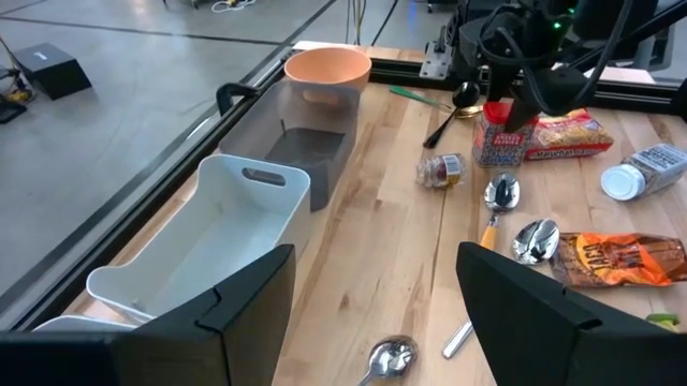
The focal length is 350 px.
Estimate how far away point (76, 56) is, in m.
3.188
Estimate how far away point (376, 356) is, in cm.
31.2
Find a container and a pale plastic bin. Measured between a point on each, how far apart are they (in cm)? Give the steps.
Container: pixel (652, 169), depth ~ 42.4 cm
Pale plastic bin: pixel (244, 214), depth ~ 43.9 cm
Difference in the image plane ~ 50.9 cm
Depth difference = 43.9 - 42.4 = 1.5 cm
Total distance = sqrt(difference in the image plane**2 + depth difference**2) = sqrt(50.9**2 + 1.5**2) = 50.9 cm
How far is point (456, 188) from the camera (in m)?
0.473
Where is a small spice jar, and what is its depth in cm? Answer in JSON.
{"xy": [499, 146], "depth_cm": 46.8}
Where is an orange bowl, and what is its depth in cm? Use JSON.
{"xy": [337, 65], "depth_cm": 66.0}
